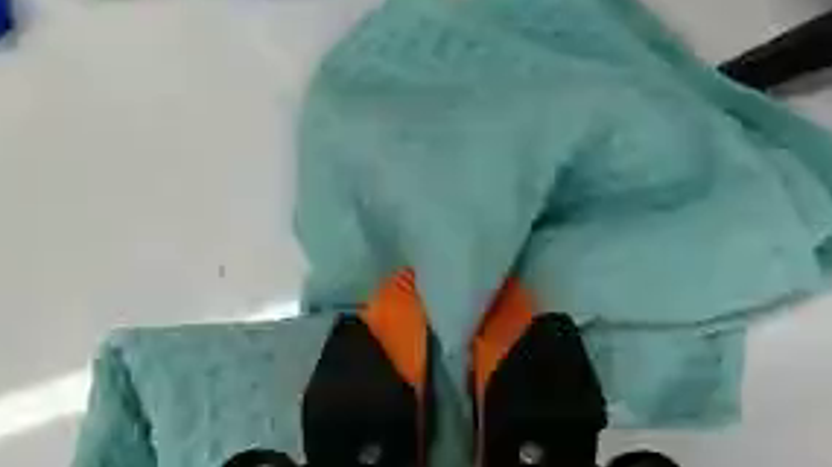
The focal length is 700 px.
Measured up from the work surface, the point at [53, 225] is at 0.0 in.
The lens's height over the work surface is 8.5 in.
